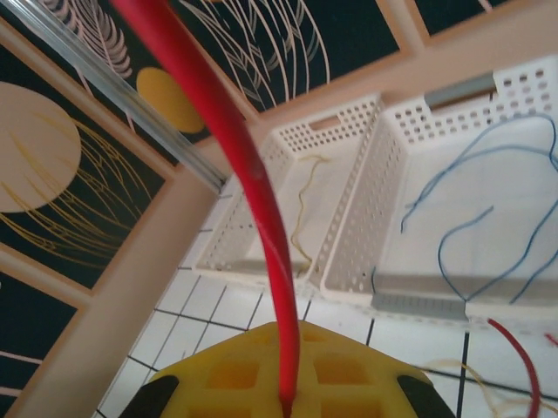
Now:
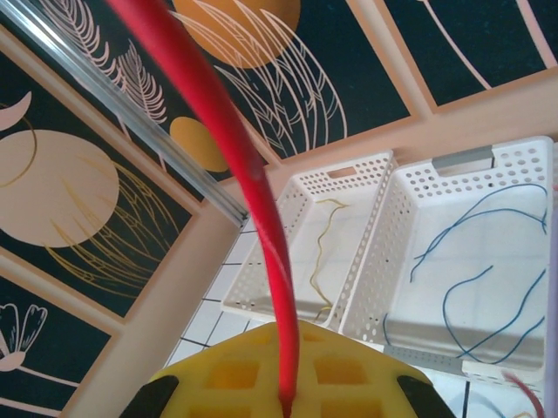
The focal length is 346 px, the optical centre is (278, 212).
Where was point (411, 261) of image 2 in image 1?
[402, 211]
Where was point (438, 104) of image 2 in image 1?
[430, 34]
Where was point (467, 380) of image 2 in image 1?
[467, 330]
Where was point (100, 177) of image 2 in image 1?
[59, 136]
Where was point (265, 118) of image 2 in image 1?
[239, 64]
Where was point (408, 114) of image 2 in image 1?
[397, 48]
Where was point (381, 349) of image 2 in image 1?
[369, 301]
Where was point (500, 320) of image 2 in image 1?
[504, 263]
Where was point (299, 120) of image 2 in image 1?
[277, 64]
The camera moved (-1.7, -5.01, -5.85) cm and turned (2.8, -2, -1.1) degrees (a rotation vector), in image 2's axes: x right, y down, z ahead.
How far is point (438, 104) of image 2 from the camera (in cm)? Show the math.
In image 1: (430, 34)
Lens distortion: small
Without the rotation = (430, 34) rotated by (-2.8, 2, 1.1) degrees = (444, 55)
Parallax in y = 55 - 104 = -49 px
Pixels from centre = 55 - 212 = -157 px
Depth = (focal length * move down - pixels from centre * move ahead) / parallax = (346 * (-5.01) - (-157) * (-5.85)) / (-49) = (-1733.46 - 918.45) / (-49) = -2651.91 / (-49) = 54.1 cm
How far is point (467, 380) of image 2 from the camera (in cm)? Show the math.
In image 1: (467, 330)
Lens distortion: small
Without the rotation = (467, 330) rotated by (-2.8, 2, 1.1) degrees = (484, 356)
Parallax in y = 356 - 380 = -24 px
Pixels from centre = 356 - 212 = 144 px
Depth = (focal length * move down - pixels from centre * move ahead) / parallax = (346 * (-5.01) - 144 * (-5.85)) / (-24) = (-1733.46 - (-842.4)) / (-24) = -891.06 / (-24) = 37.1 cm
